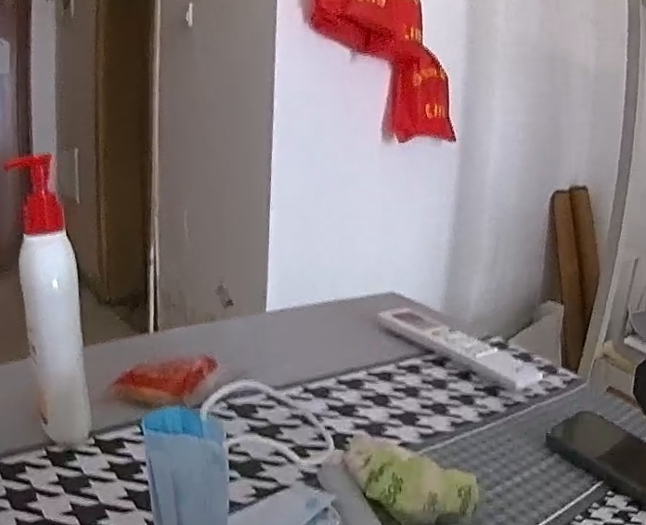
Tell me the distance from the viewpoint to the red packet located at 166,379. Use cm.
About 41.9 cm from the camera.
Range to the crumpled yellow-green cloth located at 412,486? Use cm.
30.4 cm or so.
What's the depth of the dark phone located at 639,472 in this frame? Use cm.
36.6 cm, roughly.
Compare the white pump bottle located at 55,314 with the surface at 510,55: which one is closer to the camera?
Looks like the white pump bottle located at 55,314.
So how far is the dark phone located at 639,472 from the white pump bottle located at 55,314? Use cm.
43.0 cm or so.
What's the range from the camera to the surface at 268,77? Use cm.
About 143.8 cm from the camera.
